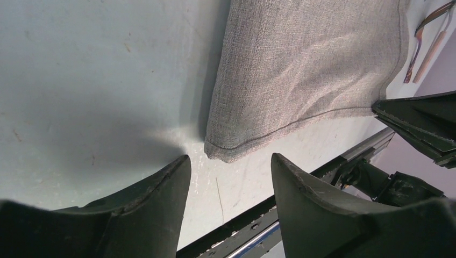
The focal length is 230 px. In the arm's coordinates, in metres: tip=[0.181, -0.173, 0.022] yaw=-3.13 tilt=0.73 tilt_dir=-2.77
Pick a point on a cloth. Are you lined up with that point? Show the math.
Cloth: pixel (312, 61)
Spot straight below the gripper: (220, 152)
Error right in the picture ≈ 0.095 m
Error up in the picture ≈ 0.038 m
Picture right, in the arm's axes = (cos(yaw), sin(yaw)) = (cos(-3.13), sin(-3.13)) = (-1.000, -0.012)
Picture up, in the arm's axes = (-sin(yaw), cos(yaw)) = (0.012, -1.000)
Move = error right · picture right + error up · picture up = 0.095 · (-1.000, -0.012) + 0.038 · (0.012, -1.000) = (-0.095, -0.039) m
Target = tip + move = (0.181, -0.173) + (-0.095, -0.039) = (0.086, -0.212) m
Distance to move = √((-0.095)² + (-0.039)²) = 0.103 m
Lined up (within 0.02 m)? 0.103 ≥ 0.02, so no
